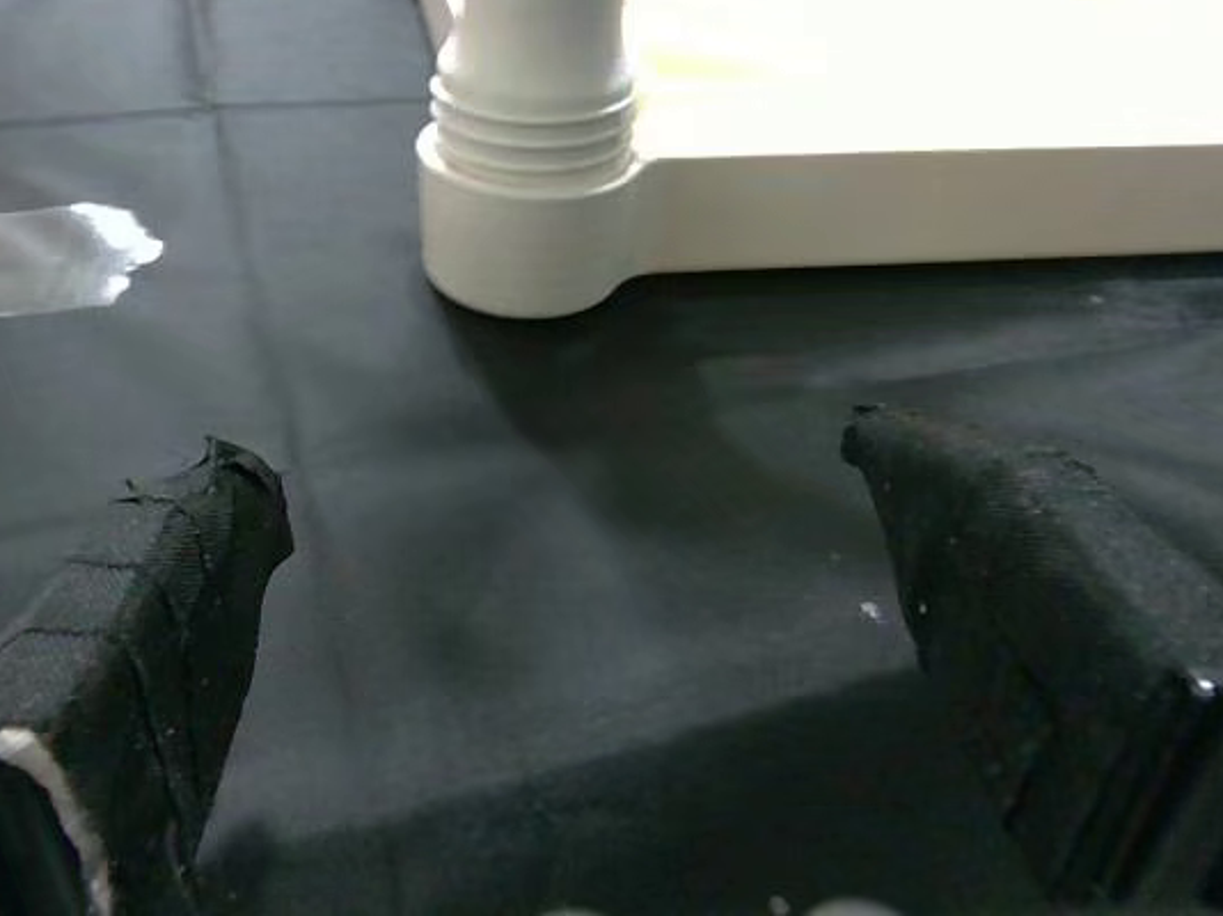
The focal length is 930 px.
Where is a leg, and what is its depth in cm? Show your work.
Position in the image: (527, 170)
Endpoints: (440, 66), (626, 66)
Apparent size = 626 − 440 = 186 px
Actual size ≈ 4.1 cm
Depth = focal length × actual size ÷ apparent size = 930 × 4.1 ÷ 186 = 20.5 cm
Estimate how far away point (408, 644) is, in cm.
15.7
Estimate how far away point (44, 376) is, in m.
0.206
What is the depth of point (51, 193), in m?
0.271
